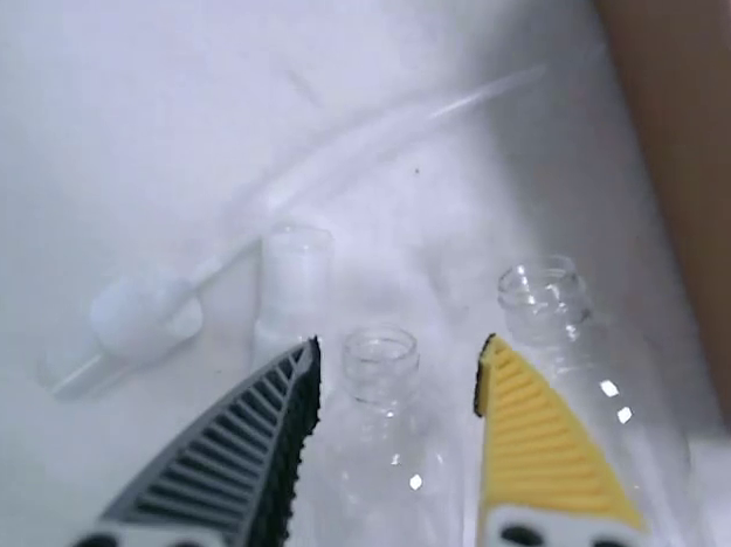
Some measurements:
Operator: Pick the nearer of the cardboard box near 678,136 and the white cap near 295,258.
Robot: The cardboard box.
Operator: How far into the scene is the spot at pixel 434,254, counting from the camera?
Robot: ~144 mm.
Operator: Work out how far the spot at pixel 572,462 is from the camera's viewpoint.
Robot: ~89 mm.
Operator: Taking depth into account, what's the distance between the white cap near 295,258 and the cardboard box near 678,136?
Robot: ~96 mm.
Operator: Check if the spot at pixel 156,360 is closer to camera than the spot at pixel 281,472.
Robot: Nope.
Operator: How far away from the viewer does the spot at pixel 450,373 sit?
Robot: ~157 mm.
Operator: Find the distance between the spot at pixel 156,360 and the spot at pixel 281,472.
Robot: ~79 mm.
